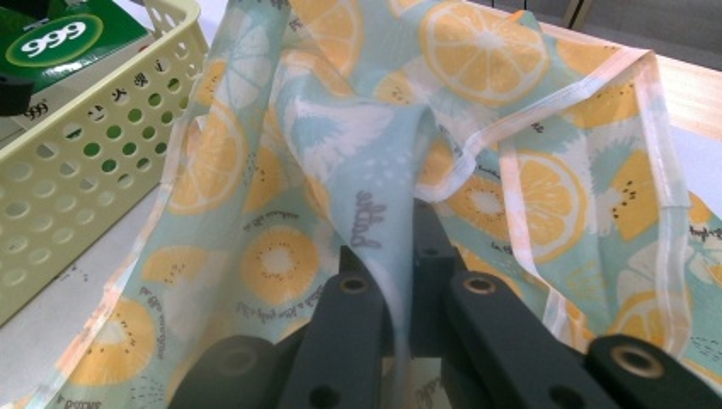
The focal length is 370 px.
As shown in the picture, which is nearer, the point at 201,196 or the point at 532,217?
the point at 201,196

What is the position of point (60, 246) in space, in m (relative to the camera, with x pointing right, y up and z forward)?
(-0.172, -0.024, 0.211)

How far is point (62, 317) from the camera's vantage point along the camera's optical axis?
21.1 cm

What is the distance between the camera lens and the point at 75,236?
8.48 inches

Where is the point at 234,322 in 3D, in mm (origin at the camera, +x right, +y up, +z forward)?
(-63, -60, 185)

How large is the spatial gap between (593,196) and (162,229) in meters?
0.215

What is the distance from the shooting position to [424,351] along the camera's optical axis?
7.6cm

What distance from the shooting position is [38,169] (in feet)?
0.595

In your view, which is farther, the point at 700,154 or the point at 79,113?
the point at 700,154

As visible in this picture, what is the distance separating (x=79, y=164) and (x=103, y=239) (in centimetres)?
5.8

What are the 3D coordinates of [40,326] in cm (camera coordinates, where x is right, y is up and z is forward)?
(-18.2, -7.0, 20.9)

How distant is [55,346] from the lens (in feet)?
0.671

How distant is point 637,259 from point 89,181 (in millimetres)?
292

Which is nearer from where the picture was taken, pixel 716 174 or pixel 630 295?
pixel 630 295

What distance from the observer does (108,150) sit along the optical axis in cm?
20.6

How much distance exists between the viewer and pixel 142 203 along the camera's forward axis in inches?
9.65

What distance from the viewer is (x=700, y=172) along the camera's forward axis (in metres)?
0.232

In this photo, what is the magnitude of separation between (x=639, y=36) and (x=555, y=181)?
149.9cm

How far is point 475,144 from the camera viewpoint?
0.217m

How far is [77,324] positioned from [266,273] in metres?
0.115

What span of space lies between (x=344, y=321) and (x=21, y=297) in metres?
0.239
